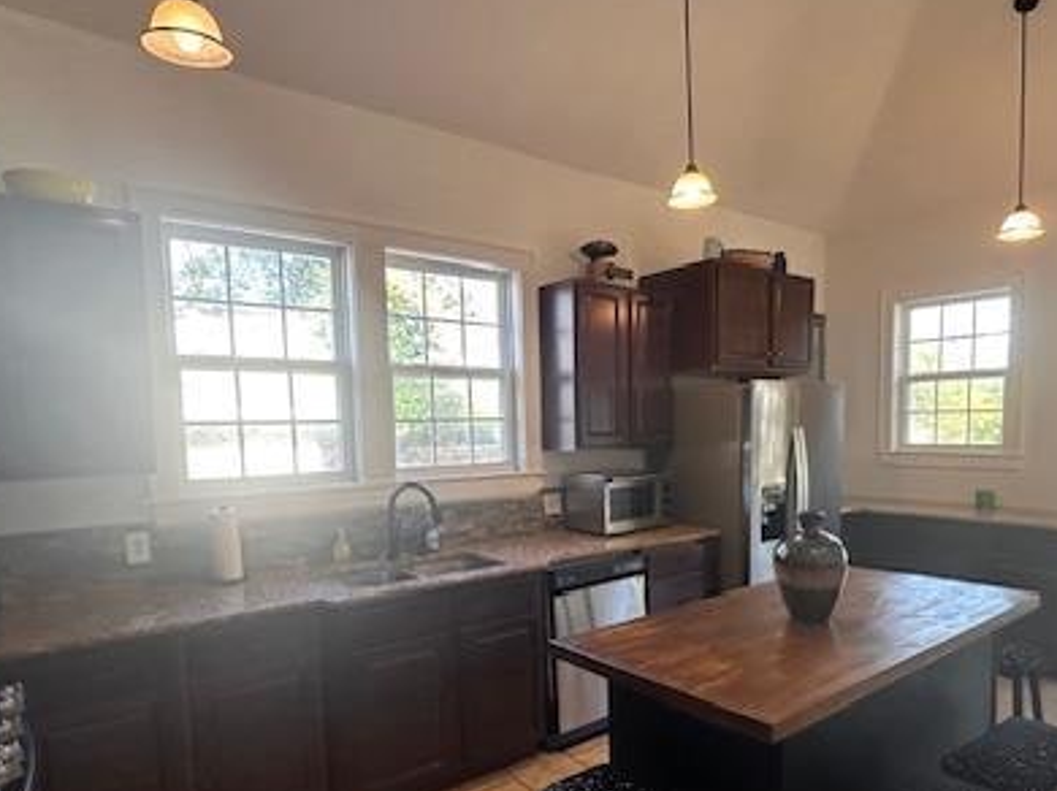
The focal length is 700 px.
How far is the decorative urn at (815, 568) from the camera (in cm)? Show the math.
Endpoints: (820, 513), (794, 621)
True size ≈ 31.7 cm
Size in pixels = sqrt((820 - 794)^2 + (621 - 513)^2) = 111 px
Distance = focal length * true size / size in pixels = 700 * 31.7 / 111 = 199.9 cm
